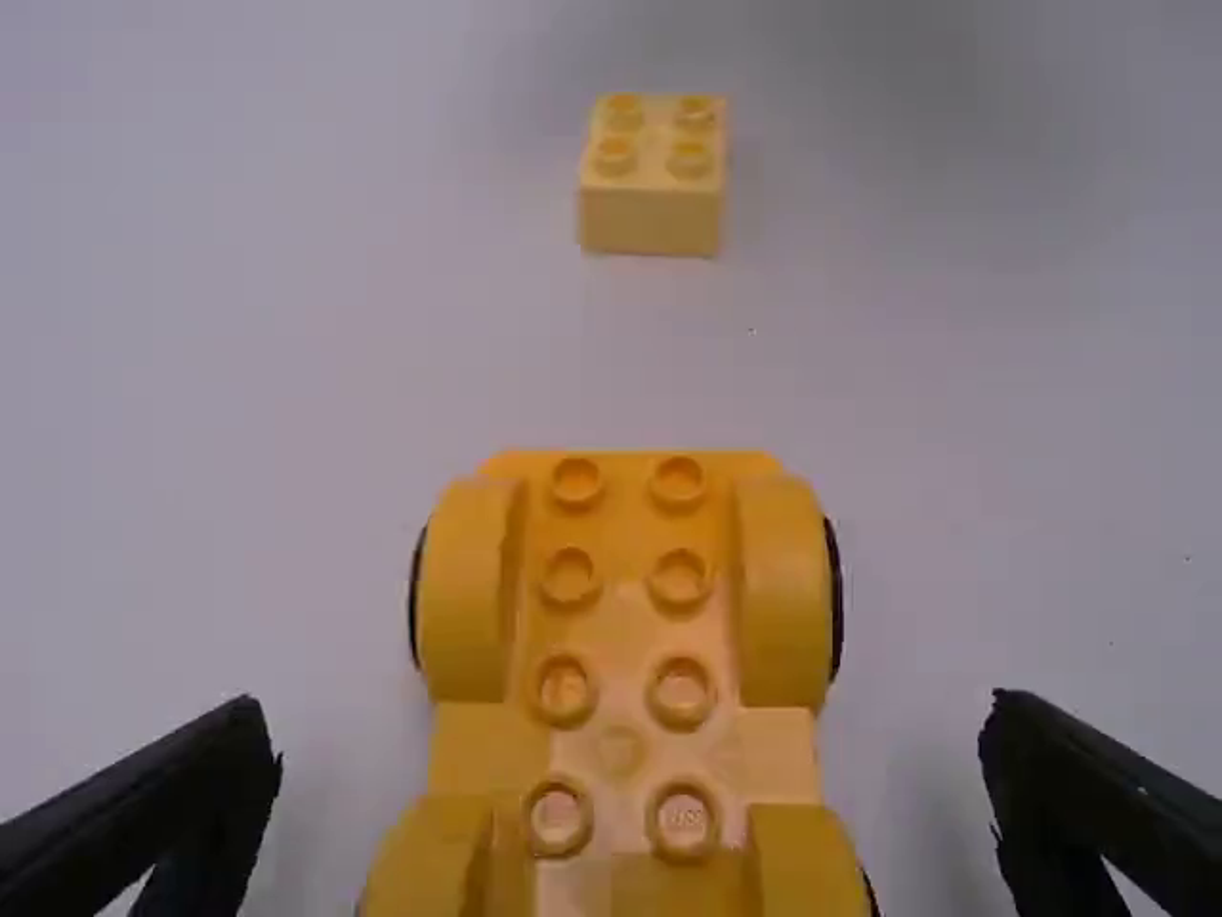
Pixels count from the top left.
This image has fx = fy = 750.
> To pick up the yellow lego block located at (652, 199), how wide is it across? Answer in millimeters. Roughly is fine. Answer in JSON.
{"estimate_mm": 32}
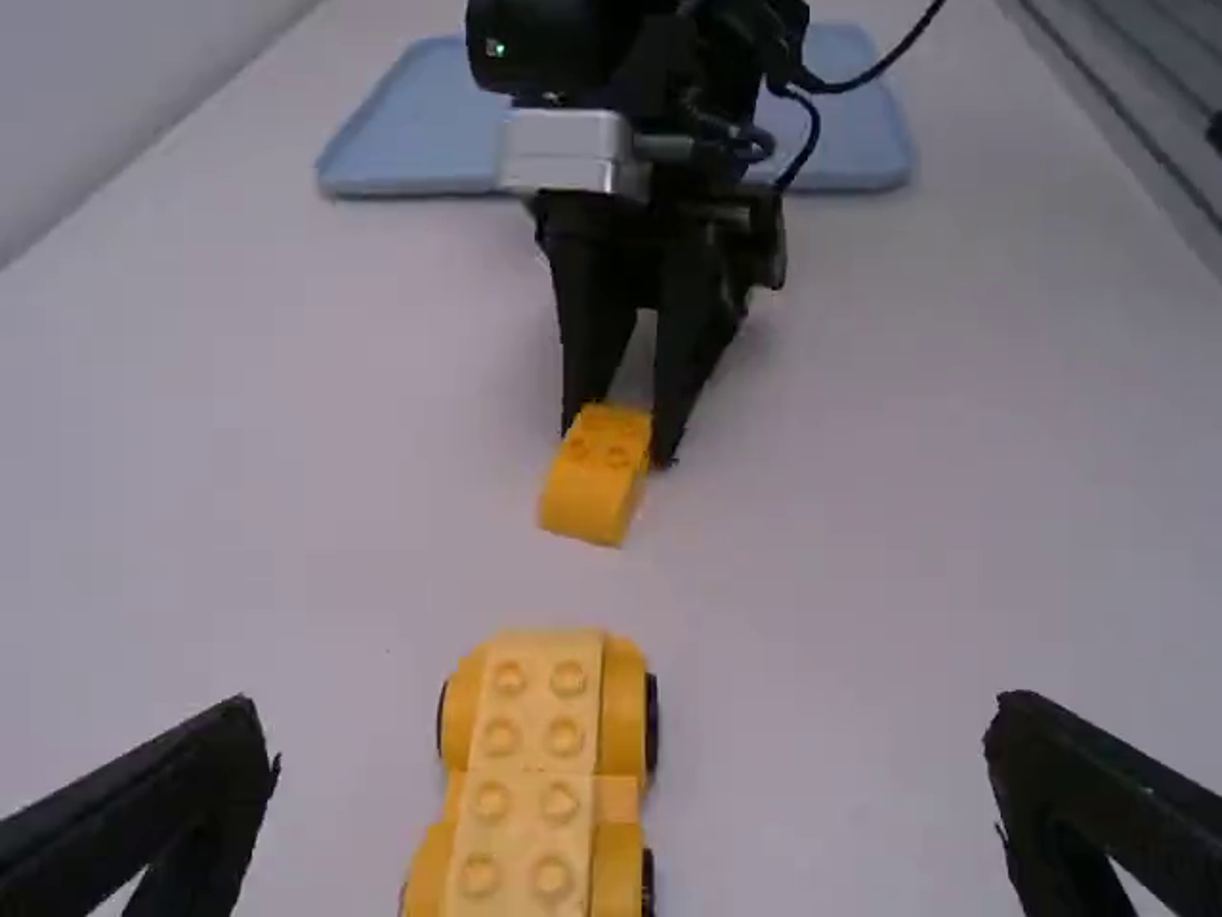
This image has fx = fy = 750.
> To pick up the yellow block located at (592, 491), how wide is it across? Answer in millimeters. Roughly is fine. Answer in JSON.
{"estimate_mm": 33}
